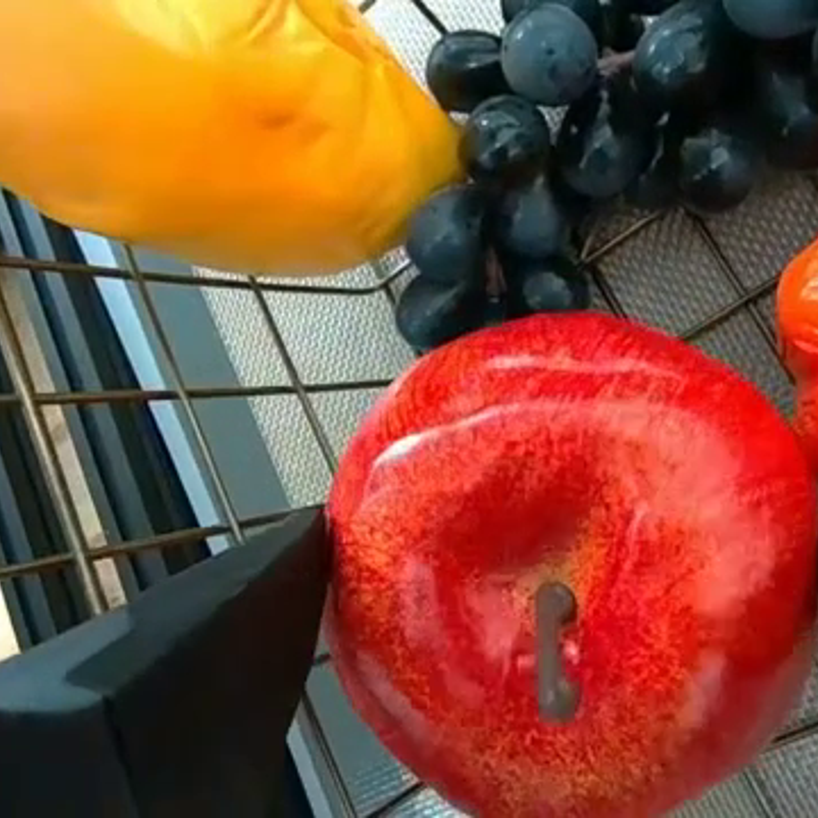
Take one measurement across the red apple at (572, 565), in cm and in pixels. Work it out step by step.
Physical size: about 6.7 cm
Edge pixels: (332, 565), (816, 565)
Size in the image = 816 - 332 = 484 px
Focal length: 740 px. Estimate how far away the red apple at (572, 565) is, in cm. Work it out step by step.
Distance = focal length * physical size / size in the image = 740 * 6.7 / 484 = 10.2 cm
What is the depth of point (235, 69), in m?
0.12
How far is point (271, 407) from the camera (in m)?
0.21
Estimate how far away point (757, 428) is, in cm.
10.1
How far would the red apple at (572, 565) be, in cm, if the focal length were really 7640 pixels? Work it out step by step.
Distance = focal length * physical size / size in the image = 7640 * 6.7 / 484 = 105.8 cm
